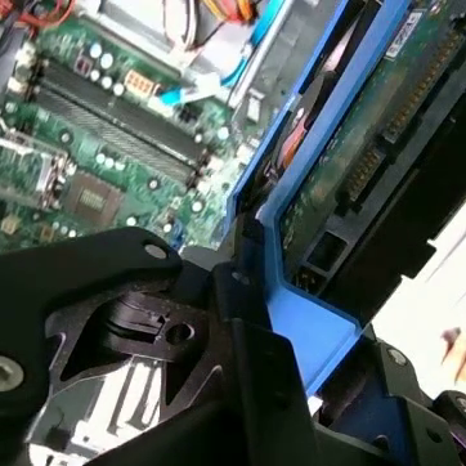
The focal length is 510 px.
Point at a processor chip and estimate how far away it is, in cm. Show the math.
Position in the image: (92, 200)
Opposite edges: (69, 189), (117, 213)
Apparent span = sqrt((117 - 69)**2 + (213 - 189)**2) = 54 px
True span ~ 4.1 cm
Distance = focal length * true span / apparent span = 510 * 4.1 / 54 = 38.7 cm
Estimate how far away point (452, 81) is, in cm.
10.9
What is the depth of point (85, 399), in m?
0.41
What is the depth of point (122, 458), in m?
0.07
